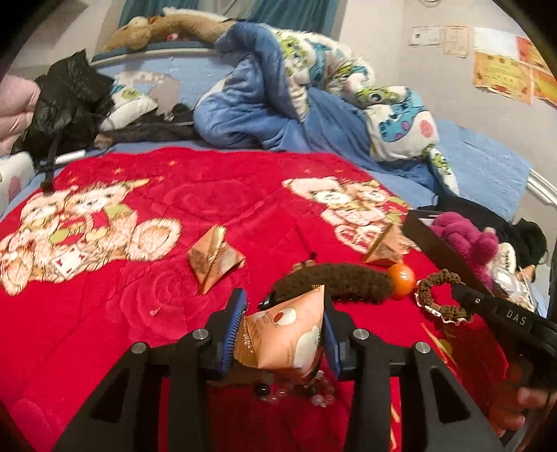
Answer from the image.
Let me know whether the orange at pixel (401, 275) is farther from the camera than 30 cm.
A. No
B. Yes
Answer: A.
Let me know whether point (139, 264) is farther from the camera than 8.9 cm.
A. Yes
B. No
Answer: A.
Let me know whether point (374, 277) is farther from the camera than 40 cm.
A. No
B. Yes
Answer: A.
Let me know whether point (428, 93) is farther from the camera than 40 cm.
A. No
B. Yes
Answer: B.
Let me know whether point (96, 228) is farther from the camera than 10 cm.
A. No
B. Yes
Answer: B.
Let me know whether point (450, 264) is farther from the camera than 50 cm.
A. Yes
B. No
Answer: B.
